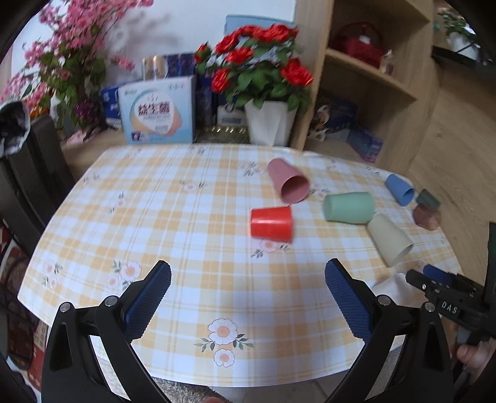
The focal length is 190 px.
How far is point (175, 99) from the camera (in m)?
0.521
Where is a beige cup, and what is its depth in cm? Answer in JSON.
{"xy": [390, 241], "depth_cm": 29.1}
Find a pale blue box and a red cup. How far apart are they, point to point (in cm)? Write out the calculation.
Pale blue box: at (157, 113), depth ≈ 54.8 cm
Red cup: at (271, 224), depth ≈ 30.0 cm
Difference in the image plane ≈ 49.0 cm
Depth difference = 54.8 − 30.0 = 24.8 cm
Distance = √(difference in the image plane² + depth difference²) = √(49.0² + 24.8²) = 54.9 cm
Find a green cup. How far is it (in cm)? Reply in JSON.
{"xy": [349, 207], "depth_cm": 34.9}
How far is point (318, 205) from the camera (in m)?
0.418
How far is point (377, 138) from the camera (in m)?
0.644
